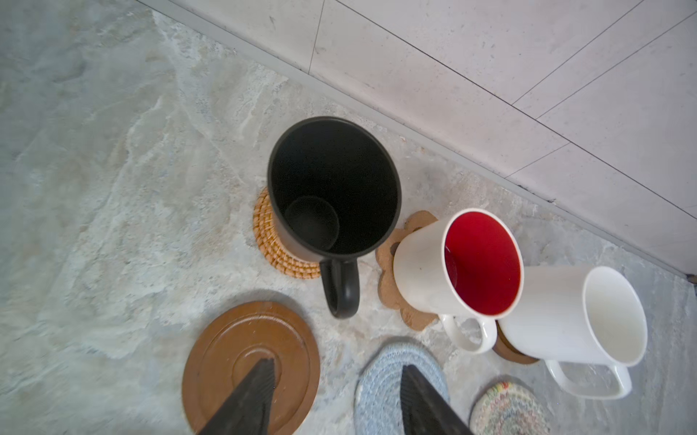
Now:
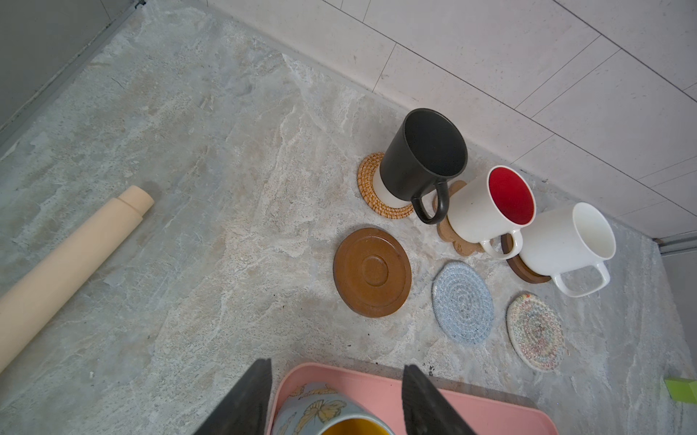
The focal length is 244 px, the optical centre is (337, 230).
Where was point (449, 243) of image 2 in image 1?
[394, 310]
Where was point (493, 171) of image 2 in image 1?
[458, 219]
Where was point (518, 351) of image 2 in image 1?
out of view
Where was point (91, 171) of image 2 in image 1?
out of view
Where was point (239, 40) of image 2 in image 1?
out of view
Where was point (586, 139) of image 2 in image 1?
[616, 152]
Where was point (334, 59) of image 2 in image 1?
[244, 22]
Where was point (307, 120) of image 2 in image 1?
[180, 120]
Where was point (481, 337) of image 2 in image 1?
out of view
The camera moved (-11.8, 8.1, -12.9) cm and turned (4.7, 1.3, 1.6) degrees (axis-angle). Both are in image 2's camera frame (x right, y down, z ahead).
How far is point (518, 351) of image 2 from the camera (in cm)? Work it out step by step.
In image 1: out of view, so can't triangulate
Depth ≈ 35.5 cm
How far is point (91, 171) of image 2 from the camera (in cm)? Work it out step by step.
In image 1: out of view, so can't triangulate
Depth ≈ 26.7 cm
